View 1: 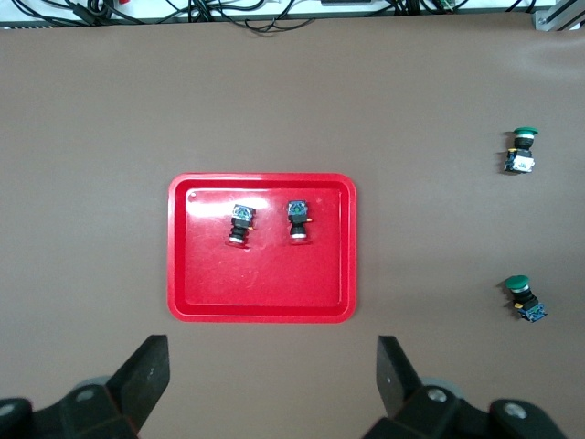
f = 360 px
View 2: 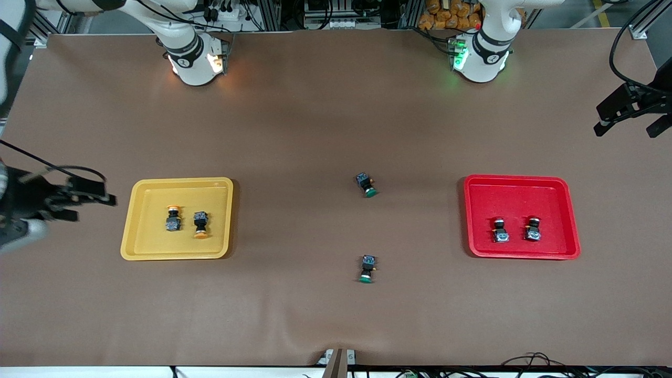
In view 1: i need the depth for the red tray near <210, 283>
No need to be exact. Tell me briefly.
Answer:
Somewhere near 654 mm.
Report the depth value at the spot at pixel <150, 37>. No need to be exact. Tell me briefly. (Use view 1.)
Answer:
Roughly 661 mm from the viewpoint.
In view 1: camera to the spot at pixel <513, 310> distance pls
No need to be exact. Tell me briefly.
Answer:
657 mm, roughly.
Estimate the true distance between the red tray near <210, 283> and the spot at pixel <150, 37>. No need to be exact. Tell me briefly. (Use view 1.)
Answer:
Roughly 475 mm.
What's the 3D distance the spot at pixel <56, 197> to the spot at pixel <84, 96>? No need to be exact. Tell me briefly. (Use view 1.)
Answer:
Close to 196 mm.
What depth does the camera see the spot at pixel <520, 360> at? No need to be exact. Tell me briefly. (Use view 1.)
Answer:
Roughly 656 mm.
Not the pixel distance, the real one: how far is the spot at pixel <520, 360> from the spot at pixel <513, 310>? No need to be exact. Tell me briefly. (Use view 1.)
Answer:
Best guess: 95 mm.
